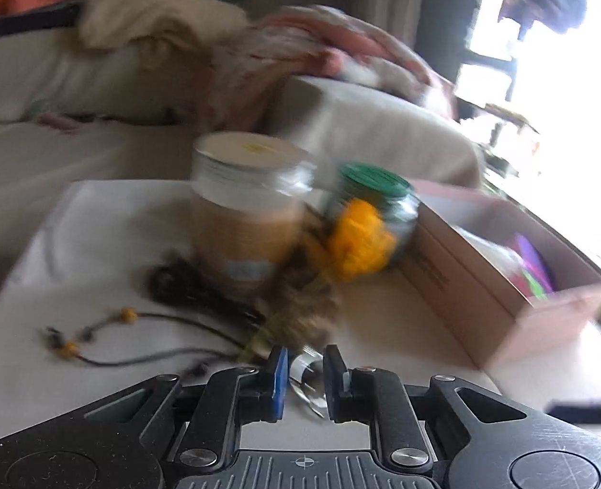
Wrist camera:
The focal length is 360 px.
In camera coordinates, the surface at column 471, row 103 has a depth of 222.5 centimetres.
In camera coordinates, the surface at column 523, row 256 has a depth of 32.3 centimetres.
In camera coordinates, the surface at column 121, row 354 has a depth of 18.2 centimetres.
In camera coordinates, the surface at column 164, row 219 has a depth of 31.5 centimetres.
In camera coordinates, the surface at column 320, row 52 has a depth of 54.2 centimetres.
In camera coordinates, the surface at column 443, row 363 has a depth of 23.3 centimetres.
